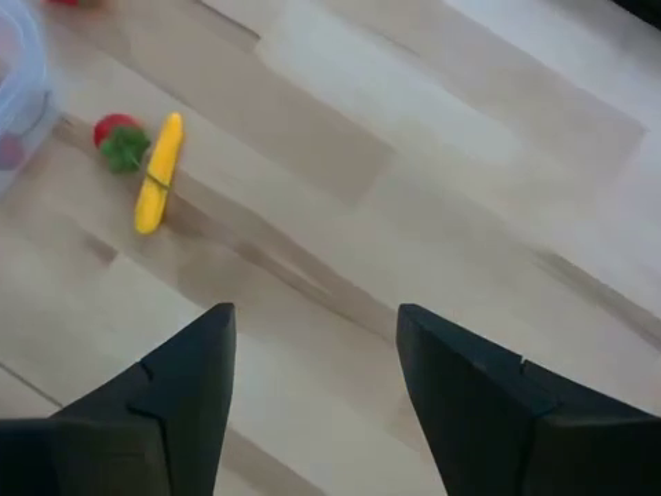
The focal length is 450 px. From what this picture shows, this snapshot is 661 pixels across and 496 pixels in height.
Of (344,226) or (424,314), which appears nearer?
(424,314)

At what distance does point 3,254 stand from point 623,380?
0.35 m

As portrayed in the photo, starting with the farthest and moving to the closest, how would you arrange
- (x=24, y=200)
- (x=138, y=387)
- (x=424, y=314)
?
(x=24, y=200), (x=424, y=314), (x=138, y=387)

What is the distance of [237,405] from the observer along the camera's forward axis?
238mm

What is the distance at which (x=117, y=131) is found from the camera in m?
0.22

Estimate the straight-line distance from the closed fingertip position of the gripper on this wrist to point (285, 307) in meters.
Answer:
0.14

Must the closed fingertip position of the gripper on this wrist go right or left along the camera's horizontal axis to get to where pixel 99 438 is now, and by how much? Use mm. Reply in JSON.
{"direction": "left", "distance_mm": 21}

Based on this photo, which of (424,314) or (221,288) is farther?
(221,288)

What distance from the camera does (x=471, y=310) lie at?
0.25m

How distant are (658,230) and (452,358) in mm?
243

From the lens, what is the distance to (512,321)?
0.25 m

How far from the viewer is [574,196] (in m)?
0.26

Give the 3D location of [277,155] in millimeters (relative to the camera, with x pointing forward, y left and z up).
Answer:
(248, 30, 52)

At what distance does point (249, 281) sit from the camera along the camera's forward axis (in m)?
0.24

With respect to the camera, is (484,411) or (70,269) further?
(70,269)

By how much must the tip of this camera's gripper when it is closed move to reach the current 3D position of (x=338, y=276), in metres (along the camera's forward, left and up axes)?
(0.137, -0.004, 0.003)

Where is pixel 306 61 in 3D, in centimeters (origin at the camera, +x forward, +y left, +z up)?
(25.2, 1.4, 10.5)

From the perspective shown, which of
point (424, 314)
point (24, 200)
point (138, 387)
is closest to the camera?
point (138, 387)

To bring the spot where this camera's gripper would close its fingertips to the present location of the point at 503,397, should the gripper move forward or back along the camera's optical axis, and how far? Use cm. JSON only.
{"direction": "back", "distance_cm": 4.1}

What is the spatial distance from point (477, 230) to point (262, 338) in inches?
5.17

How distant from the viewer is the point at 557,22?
0.873ft

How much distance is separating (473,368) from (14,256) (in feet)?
0.83

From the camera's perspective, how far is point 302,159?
249 mm

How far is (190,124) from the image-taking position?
244 mm

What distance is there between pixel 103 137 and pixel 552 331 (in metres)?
0.26

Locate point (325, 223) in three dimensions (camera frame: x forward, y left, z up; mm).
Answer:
(248, 3, 13)

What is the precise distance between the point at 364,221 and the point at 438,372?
0.17 meters
